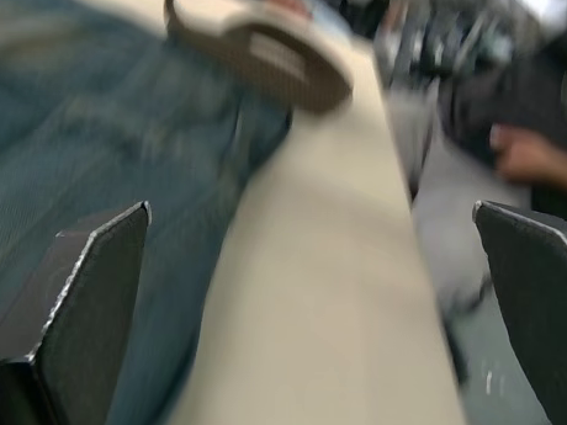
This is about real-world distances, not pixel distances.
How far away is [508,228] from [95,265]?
0.072 m

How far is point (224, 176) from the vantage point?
24.8 centimetres

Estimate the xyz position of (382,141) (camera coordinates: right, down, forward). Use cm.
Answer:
(9.0, -6.5, 43.8)

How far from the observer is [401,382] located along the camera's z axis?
23.0cm

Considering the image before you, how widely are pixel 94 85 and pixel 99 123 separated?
7.6 centimetres

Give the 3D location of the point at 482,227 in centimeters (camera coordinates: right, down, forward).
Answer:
(4.1, 0.3, 10.2)

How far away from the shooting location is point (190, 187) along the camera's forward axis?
22.6 centimetres

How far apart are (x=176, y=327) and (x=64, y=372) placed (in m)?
0.119

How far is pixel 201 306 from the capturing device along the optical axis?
0.196m

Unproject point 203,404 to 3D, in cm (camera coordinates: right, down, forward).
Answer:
(-3.0, 7.3, 18.8)

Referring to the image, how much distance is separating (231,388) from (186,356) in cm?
2.9

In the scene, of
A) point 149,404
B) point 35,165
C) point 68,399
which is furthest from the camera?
point 35,165

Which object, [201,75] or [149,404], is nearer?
[149,404]

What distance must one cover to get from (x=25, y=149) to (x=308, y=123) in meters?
0.236

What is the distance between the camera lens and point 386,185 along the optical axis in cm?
38.9

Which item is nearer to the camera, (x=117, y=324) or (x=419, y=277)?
(x=117, y=324)

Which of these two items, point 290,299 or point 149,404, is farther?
point 290,299

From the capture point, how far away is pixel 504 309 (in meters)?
0.093

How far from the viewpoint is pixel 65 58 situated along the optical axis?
0.318 m

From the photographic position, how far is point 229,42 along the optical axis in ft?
1.199

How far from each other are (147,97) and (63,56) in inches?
3.38

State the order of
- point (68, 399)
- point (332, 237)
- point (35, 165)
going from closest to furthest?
point (68, 399) < point (35, 165) < point (332, 237)

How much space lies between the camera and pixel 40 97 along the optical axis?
0.267m
